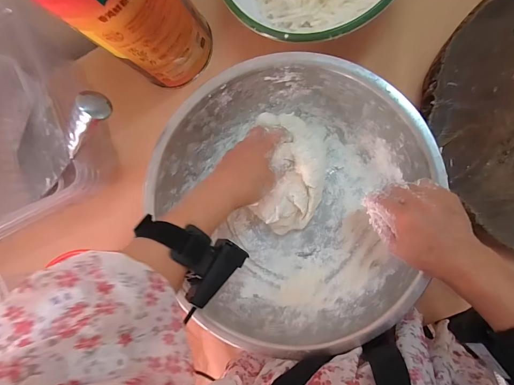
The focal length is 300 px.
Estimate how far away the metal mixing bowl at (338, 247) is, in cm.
39.1
